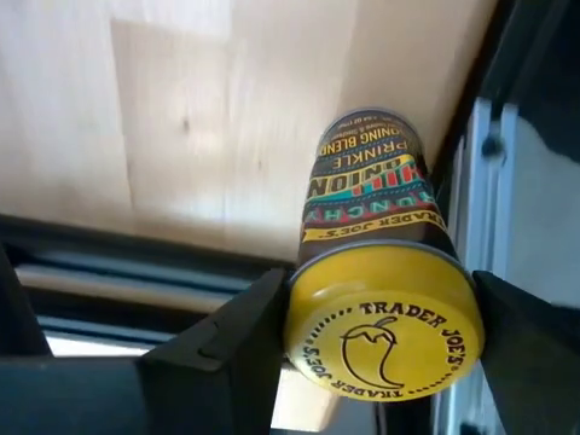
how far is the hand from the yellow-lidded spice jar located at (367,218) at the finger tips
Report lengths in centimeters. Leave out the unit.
2.1

